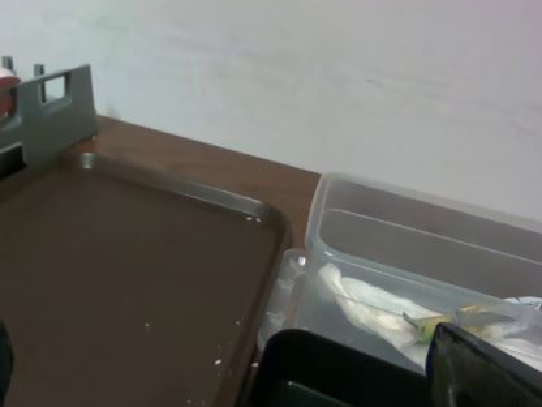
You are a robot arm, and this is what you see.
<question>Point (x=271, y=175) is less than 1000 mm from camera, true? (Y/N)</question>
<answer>Y</answer>
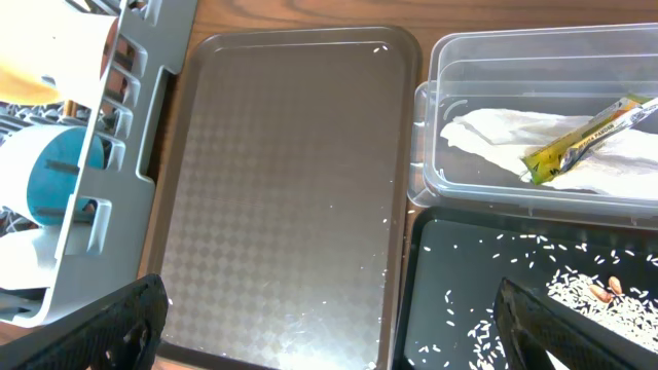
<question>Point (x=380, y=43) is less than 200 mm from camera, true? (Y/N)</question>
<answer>N</answer>
